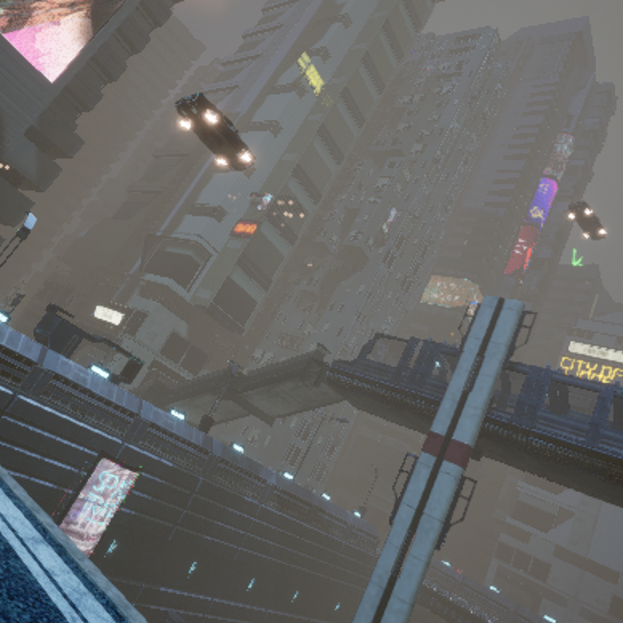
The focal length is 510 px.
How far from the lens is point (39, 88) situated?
98.1ft

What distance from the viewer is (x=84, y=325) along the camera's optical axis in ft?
174

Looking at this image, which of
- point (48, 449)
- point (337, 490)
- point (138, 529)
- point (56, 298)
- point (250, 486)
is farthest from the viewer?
point (337, 490)

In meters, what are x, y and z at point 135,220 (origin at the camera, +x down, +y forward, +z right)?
(-10.79, 59.36, -20.51)

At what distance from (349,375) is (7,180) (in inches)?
991

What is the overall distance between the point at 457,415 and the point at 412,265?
46.6 metres

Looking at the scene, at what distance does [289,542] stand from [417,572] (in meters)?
16.6

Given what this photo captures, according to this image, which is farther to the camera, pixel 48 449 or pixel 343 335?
pixel 343 335

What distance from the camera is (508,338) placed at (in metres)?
26.0

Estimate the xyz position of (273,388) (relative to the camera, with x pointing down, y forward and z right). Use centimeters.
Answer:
(511, 3515, -260)

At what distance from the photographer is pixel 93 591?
5902 millimetres

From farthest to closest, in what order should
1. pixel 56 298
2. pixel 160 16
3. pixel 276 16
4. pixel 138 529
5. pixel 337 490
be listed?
pixel 337 490 > pixel 276 16 > pixel 56 298 > pixel 160 16 > pixel 138 529

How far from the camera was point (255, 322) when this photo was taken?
70.5m

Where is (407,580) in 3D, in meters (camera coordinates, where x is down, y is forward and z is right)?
(11.51, 22.74, 4.15)

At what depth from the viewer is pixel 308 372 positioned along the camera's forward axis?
3306 cm

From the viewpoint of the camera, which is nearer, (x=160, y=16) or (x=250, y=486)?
(x=250, y=486)

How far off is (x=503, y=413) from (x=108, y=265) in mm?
46038

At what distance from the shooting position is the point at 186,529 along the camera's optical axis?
30.1 m

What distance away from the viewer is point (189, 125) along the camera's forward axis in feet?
75.3

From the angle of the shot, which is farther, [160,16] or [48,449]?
[160,16]

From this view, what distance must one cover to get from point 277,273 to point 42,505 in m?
35.2

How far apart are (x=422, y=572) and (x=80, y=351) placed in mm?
39542

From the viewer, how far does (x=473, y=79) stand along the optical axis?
74.6 meters
